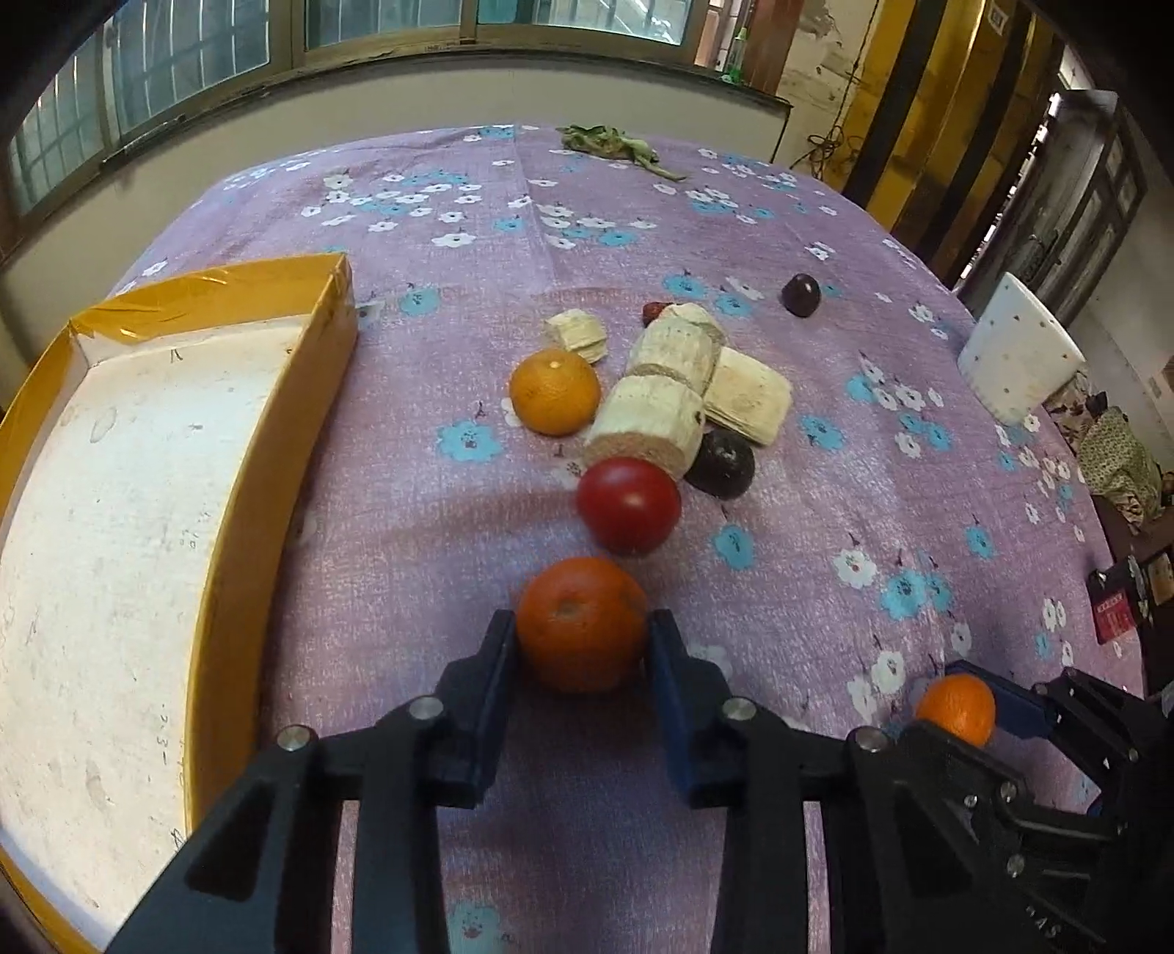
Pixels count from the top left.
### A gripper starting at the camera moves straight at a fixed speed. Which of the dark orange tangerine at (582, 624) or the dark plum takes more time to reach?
the dark plum

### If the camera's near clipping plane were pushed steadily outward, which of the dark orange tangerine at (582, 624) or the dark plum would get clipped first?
the dark orange tangerine

